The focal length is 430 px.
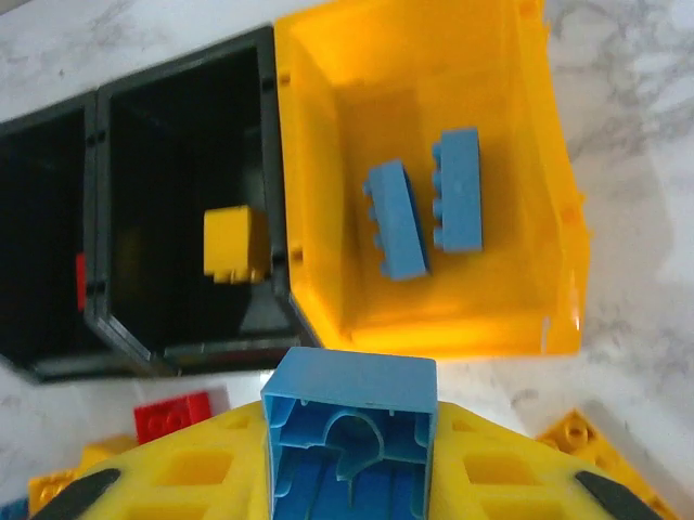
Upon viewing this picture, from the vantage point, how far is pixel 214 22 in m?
0.333

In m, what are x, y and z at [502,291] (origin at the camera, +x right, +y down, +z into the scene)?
(0.086, 0.016, 0.236)

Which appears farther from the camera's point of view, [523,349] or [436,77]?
[436,77]

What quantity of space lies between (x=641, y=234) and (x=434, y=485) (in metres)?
0.207

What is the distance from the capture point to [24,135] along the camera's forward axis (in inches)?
11.18

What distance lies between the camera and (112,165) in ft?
0.807

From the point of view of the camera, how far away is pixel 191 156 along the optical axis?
1.012ft

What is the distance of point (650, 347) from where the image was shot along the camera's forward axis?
0.211 metres

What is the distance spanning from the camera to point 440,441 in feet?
0.243

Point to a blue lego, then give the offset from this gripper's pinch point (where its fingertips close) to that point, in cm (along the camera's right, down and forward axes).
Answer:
[349, 381], offset (0.0, -1.3, -0.9)

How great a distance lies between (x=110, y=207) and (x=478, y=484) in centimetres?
24.5

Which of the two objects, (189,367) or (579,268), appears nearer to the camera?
(579,268)

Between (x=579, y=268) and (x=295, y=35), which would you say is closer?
(x=579, y=268)

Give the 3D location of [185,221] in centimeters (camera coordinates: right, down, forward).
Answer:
(-11.2, -2.9, 29.8)

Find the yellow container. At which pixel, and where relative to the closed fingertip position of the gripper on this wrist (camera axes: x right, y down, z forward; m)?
[542, 163], offset (0.077, -0.076, 0.074)

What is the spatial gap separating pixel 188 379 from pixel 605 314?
267 millimetres

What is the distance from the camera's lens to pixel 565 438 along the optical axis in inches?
7.96

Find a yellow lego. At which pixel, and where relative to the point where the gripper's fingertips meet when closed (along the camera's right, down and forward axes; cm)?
(235, 244), offset (-6.8, -4.8, 16.6)

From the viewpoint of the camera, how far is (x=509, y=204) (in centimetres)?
23.9

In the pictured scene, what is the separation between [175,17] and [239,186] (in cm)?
17.0
